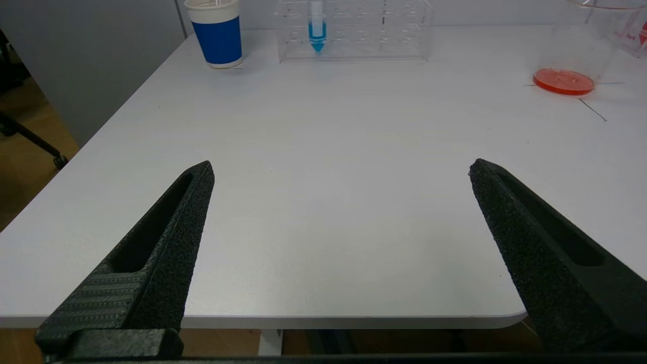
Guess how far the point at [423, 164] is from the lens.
32.2 centimeters

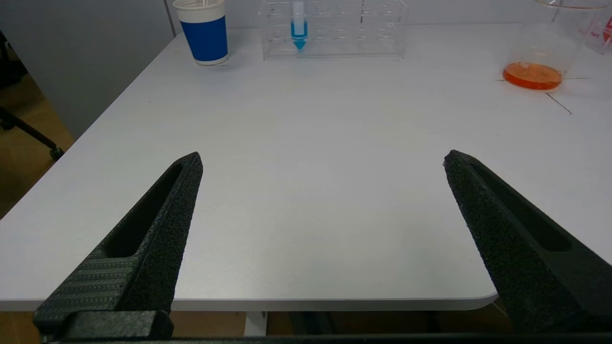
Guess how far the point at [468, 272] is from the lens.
22.1 centimeters

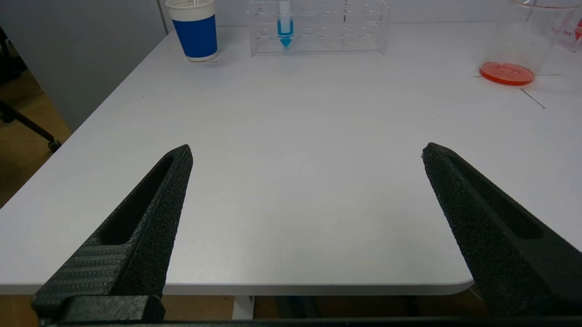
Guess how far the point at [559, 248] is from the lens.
6.9 centimeters

